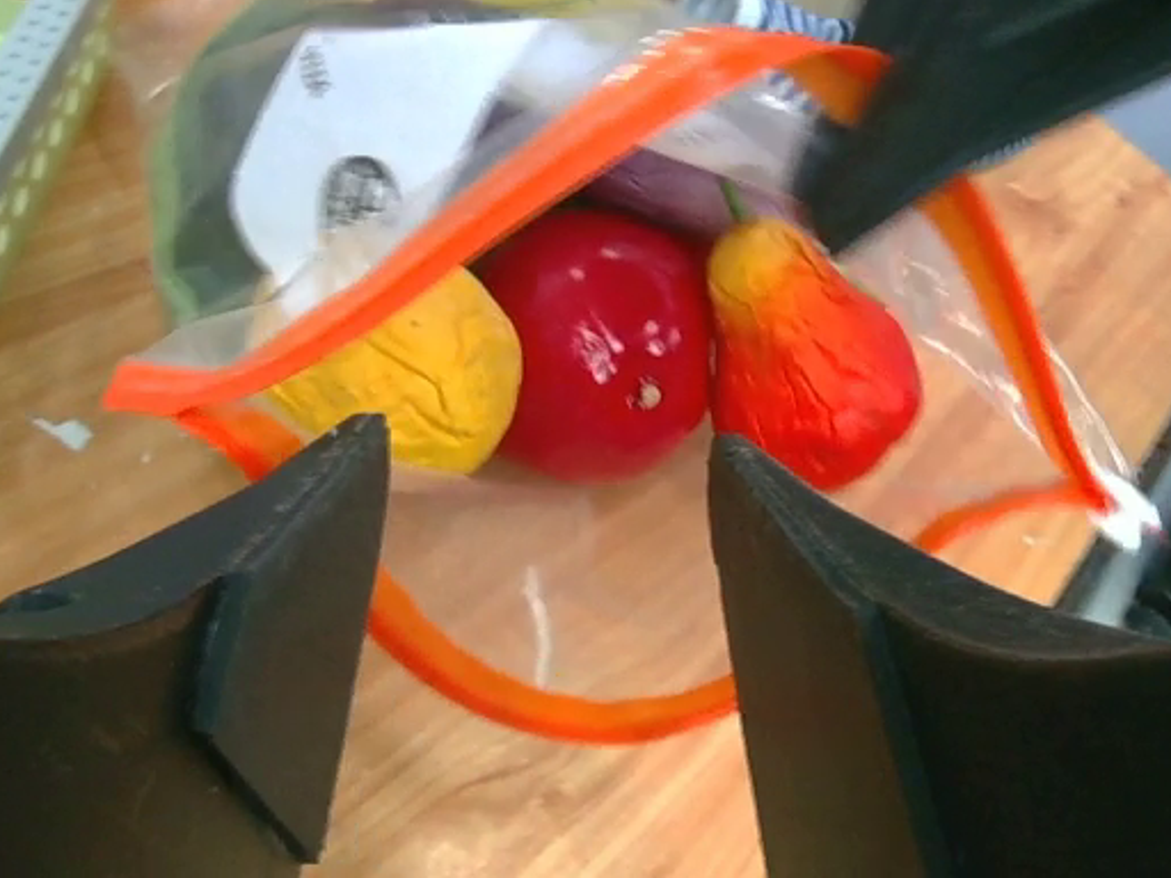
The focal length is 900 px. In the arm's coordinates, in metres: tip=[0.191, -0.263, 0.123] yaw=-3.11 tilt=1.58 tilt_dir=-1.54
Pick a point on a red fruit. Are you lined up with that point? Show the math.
Red fruit: at (595, 341)
Spot straight below the gripper: (406, 674)
Error right in the picture ≈ 0.024 m
Error up in the picture ≈ 0.059 m
Picture right, in the arm's axes = (cos(yaw), sin(yaw)) = (cos(-3.11), sin(-3.11)) = (-1.000, -0.032)
Picture up, in the arm's axes = (-sin(yaw), cos(yaw)) = (0.032, -1.000)
Move = error right × picture right + error up × picture up = 0.024 × (-1.000, -0.032) + 0.059 × (0.032, -1.000) = (-0.022, -0.060) m
Goal = tip + move = (0.191, -0.263) + (-0.022, -0.060) = (0.169, -0.323) m
Length of the move = √((-0.022)² + (-0.060)²) = 0.064 m
Lined up (within 0.02 m)? 0.064 ≥ 0.02, so no
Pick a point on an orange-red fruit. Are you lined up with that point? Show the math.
Orange-red fruit: at (806, 353)
Spot straight below the gripper: (406, 674)
Error right in the picture ≈ 0.076 m
Error up in the picture ≈ 0.062 m
Picture right, in the arm's axes = (cos(yaw), sin(yaw)) = (cos(-3.11), sin(-3.11)) = (-1.000, -0.032)
Picture up, in the arm's axes = (-sin(yaw), cos(yaw)) = (0.032, -1.000)
Move = error right × picture right + error up × picture up = 0.076 × (-1.000, -0.032) + 0.062 × (0.032, -1.000) = (-0.074, -0.064) m
Goal = tip + move = (0.191, -0.263) + (-0.074, -0.064) = (0.117, -0.327) m
Length of the move = √((-0.074)² + (-0.064)²) = 0.098 m
Lined up (within 0.02 m)? 0.098 ≥ 0.02, so no
